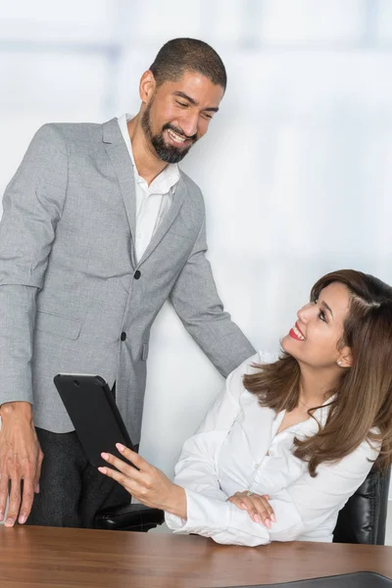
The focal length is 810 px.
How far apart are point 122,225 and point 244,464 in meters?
0.82

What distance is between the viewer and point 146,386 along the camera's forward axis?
3066 millimetres

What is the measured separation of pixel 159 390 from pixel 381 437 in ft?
3.56

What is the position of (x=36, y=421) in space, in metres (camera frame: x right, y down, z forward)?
(-0.49, 0.40, 2.51)

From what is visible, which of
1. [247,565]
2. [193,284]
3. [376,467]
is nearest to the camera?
[247,565]

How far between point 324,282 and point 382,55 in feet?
3.29

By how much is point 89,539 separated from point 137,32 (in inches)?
73.8

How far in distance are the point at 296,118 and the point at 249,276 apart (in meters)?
0.60

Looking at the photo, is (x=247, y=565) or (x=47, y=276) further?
(x=47, y=276)

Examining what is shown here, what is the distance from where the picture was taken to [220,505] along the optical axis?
1.95 m

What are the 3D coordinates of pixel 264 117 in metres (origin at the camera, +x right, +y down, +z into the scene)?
(0.25, -0.64, 2.94)

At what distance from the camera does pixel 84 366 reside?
2.52m

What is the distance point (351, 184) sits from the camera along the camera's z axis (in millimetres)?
2971

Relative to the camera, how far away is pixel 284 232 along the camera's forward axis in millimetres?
2984

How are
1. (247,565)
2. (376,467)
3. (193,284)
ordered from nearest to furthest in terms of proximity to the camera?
(247,565), (376,467), (193,284)

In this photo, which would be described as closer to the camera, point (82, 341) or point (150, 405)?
point (82, 341)

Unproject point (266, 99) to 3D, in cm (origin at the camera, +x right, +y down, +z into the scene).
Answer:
(25, -70, 293)

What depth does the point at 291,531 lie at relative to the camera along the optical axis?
198 cm

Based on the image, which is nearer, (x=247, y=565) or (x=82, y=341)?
(x=247, y=565)

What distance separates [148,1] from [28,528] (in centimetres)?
192

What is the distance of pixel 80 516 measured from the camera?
2.63 meters

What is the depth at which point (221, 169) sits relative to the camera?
9.79 ft

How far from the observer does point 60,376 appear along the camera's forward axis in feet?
5.84
